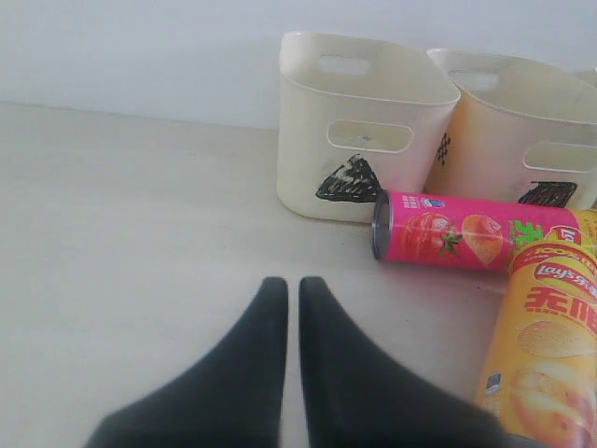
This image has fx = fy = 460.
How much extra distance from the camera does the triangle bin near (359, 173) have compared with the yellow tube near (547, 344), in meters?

0.166 metres.

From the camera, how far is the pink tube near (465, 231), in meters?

0.396 metres.

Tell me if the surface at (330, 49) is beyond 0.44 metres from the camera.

Yes.

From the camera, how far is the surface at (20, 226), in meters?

0.428 metres.

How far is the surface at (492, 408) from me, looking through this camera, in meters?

0.261 metres.

